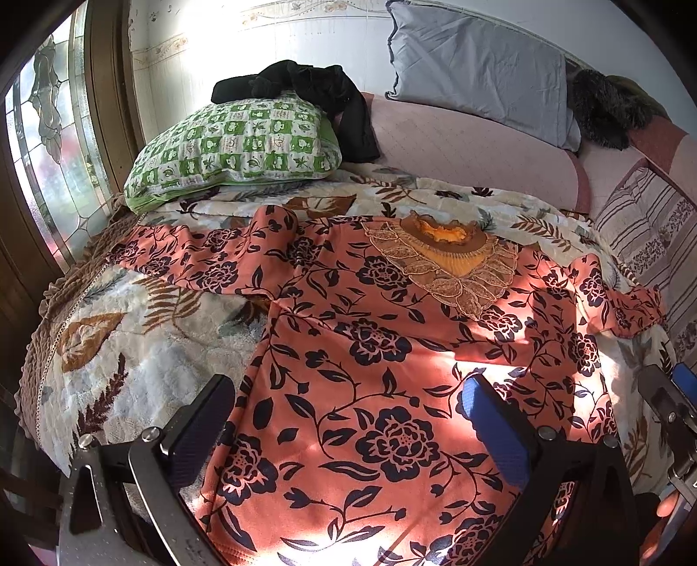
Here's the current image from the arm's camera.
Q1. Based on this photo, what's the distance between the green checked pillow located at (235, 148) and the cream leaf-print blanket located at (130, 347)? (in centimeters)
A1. 40.0

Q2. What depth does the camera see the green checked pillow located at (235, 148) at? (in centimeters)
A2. 42.7

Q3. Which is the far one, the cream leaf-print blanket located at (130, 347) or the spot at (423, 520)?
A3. cream leaf-print blanket located at (130, 347)

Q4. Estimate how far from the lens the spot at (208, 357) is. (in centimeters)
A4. 26.1

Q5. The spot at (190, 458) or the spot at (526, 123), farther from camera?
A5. spot at (526, 123)

